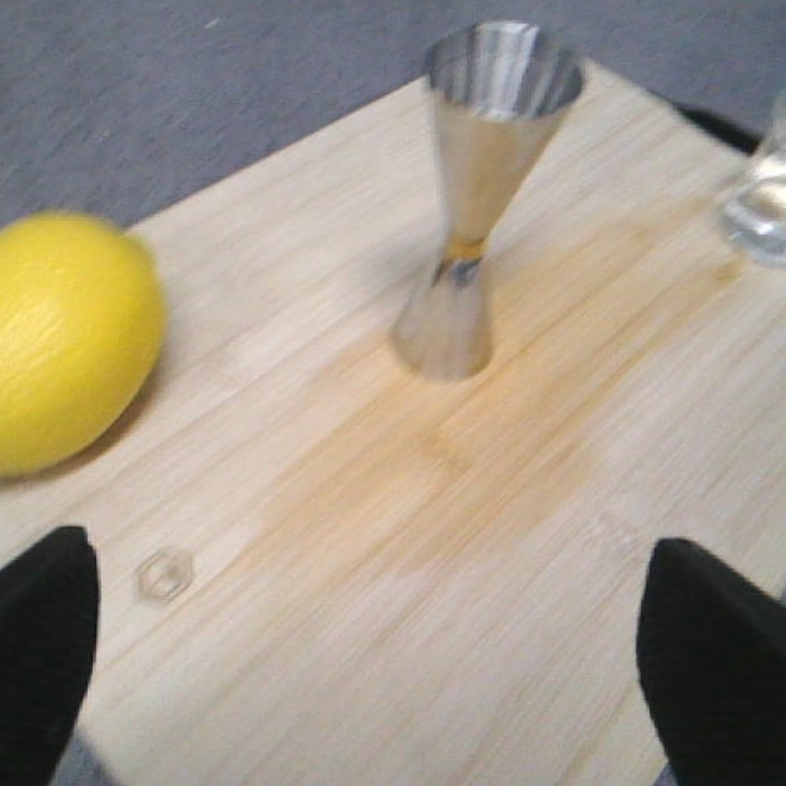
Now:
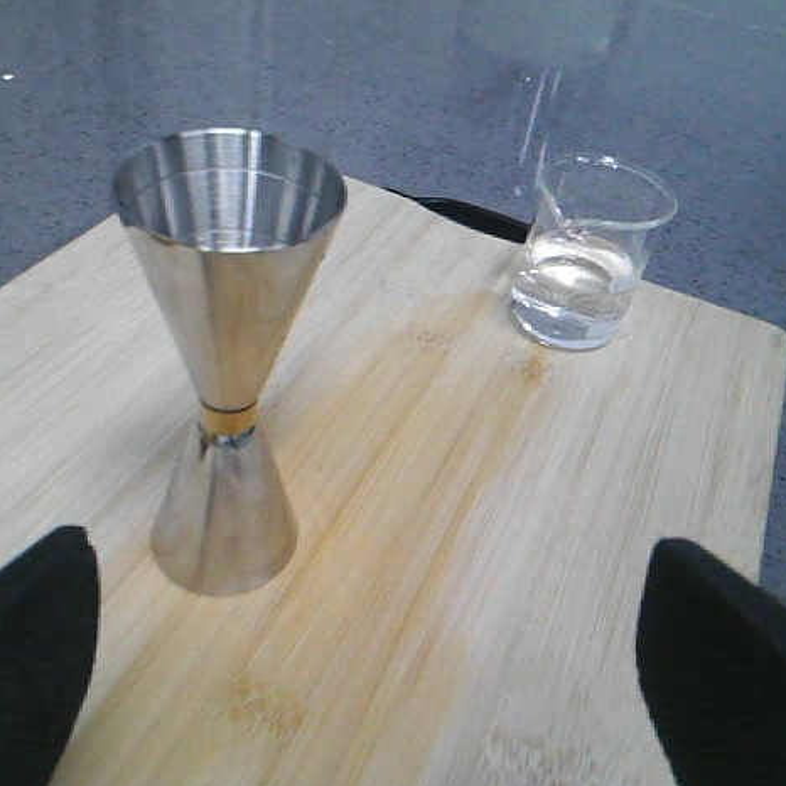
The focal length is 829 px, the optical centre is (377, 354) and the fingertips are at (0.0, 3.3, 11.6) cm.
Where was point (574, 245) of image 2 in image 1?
out of view
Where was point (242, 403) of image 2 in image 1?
[477, 236]
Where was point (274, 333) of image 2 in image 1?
[509, 186]
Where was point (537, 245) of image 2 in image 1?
[763, 163]
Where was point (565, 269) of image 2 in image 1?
[784, 188]
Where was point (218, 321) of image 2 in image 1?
[475, 171]
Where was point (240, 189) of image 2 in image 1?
[511, 72]
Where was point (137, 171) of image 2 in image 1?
[445, 48]
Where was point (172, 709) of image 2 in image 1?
[386, 438]
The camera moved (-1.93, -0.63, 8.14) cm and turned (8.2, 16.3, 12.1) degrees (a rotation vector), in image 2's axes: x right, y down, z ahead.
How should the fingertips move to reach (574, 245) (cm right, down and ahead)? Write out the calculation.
In image 1: out of view, so can't triangulate
Depth ~ 30.1 cm
Right of the camera = (x - centre x) * depth / focal length = (574 - 377) * 30.1 / 829 = 7.2 cm
Down from the camera = (y - centre y) * depth / focal length = (245 - 354) * 30.1 / 829 = -4.0 cm
From the fingertips = (right, down, depth) - fingertips = (7.2, -4.0, 30.1) - (0.0, 3.3, 11.6) = (7.2, -7.3, 18.5) cm
Between the fingers? no
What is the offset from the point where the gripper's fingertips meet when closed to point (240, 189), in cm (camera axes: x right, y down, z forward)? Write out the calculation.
In image 1: (511, 72)
Lens distortion: too large to triangulate
Depth ~ 18.7 cm
Right of the camera = (x - centre x) * depth / focal length = (240 - 377) * 18.7 / 829 = -3.1 cm
Down from the camera = (y - centre y) * depth / focal length = (189 - 354) * 18.7 / 829 = -3.7 cm
From the fingertips = (right, down, depth) - fingertips = (-3.1, -3.7, 18.7) - (0.0, 3.3, 11.6) = (-3.1, -7.0, 7.1) cm
Between the fingers? no
